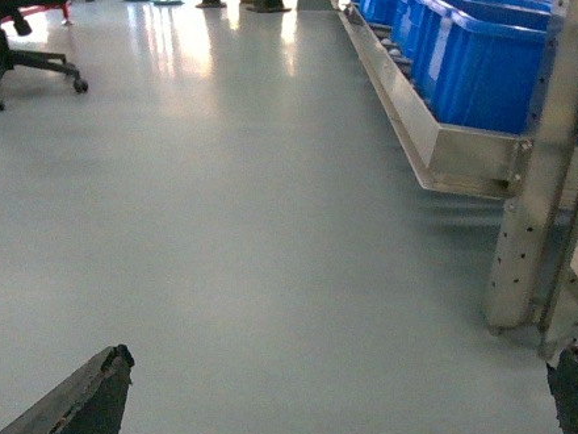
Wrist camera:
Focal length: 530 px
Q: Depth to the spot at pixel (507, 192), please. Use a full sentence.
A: From where the picture was taken, the spot at pixel (507, 192) is about 844 mm away.
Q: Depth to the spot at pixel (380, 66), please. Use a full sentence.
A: From where the picture was taken, the spot at pixel (380, 66) is about 1294 mm away.
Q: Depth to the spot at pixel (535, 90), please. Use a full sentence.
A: From where the picture was taken, the spot at pixel (535, 90) is about 755 mm away.
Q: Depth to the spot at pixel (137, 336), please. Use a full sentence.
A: From where the picture was taken, the spot at pixel (137, 336) is about 944 mm away.
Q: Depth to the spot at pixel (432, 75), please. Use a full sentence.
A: From where the picture was taken, the spot at pixel (432, 75) is about 962 mm away.
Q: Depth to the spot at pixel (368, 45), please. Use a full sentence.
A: From where the picture was taken, the spot at pixel (368, 45) is about 1510 mm away.
